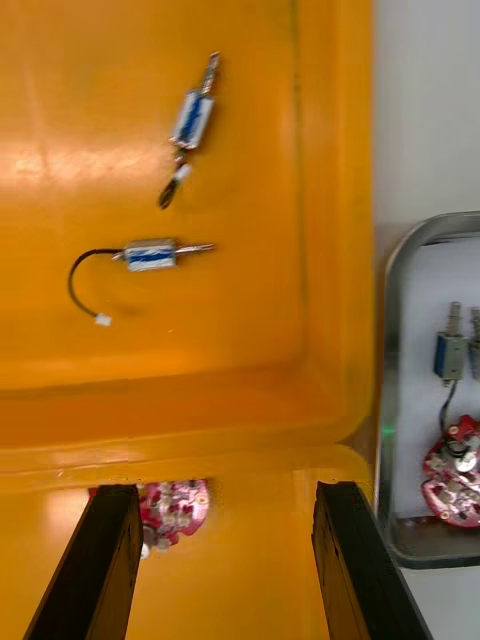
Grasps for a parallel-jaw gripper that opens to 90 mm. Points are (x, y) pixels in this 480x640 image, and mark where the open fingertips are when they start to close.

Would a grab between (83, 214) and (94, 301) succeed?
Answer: No

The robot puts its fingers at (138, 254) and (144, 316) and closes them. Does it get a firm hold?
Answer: No

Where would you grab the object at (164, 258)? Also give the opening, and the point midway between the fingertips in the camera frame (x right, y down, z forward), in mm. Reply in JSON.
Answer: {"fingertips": [[159, 219], [167, 283]], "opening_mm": 40, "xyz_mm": [-42, -36, 246]}

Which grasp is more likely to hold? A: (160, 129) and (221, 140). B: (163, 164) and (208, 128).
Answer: A

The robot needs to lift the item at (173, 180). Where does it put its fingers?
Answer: [[145, 121], [224, 167]]

